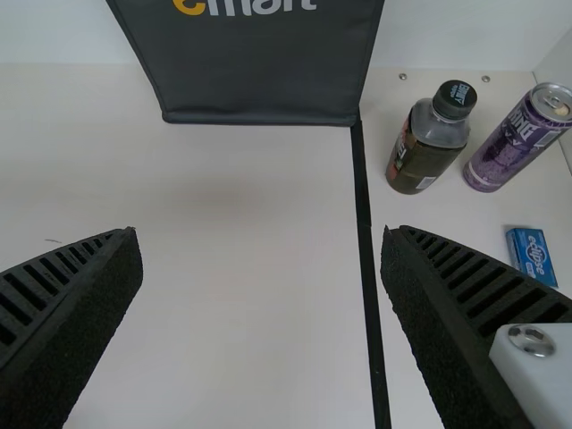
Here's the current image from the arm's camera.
For this image, determine the depth of the black strip at (380, 395). (in centimeters) -> About 38.8 centimeters
How wide should I open the fingers to get around the bottle at (433, 136) in centimeters? -> About 6.9 centimeters
How far into the scene is the bottle at (433, 136), counting from the camera in centimeters? -> About 38.4 centimeters
The purple can and the small blue box: which one is nearer to the camera? -> The purple can
